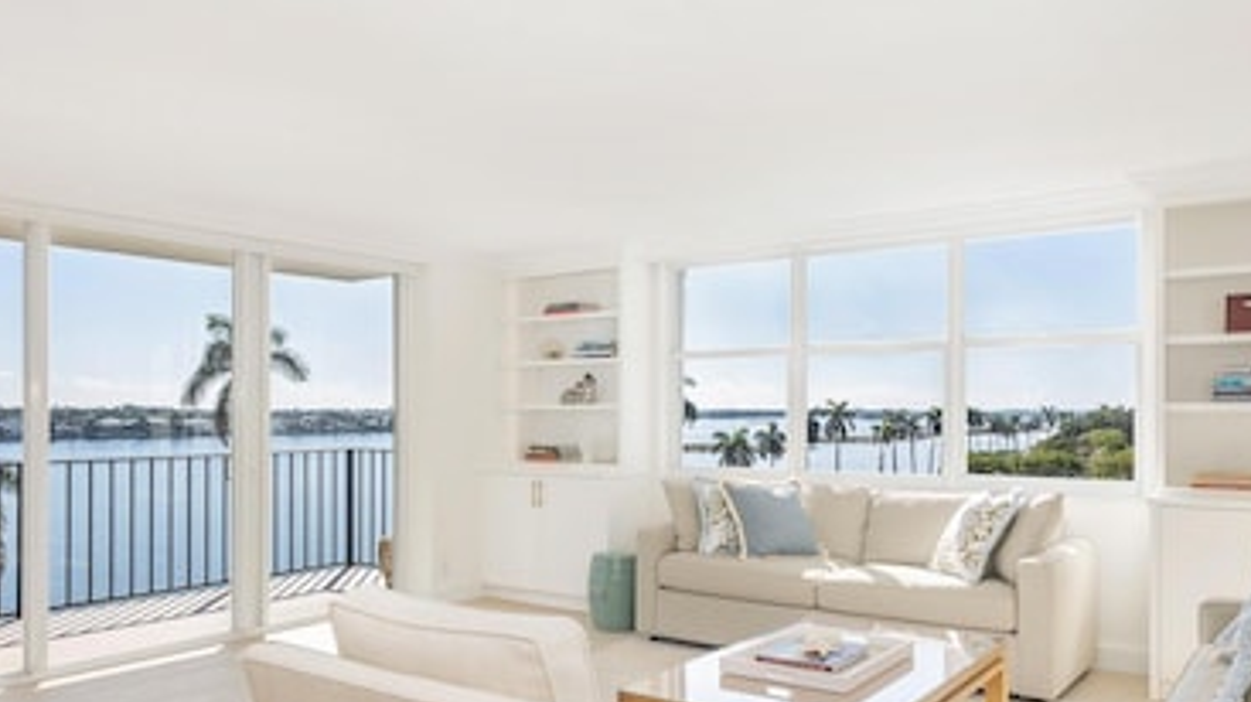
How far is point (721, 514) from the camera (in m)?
5.443
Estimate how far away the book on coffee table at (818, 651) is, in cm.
337.9
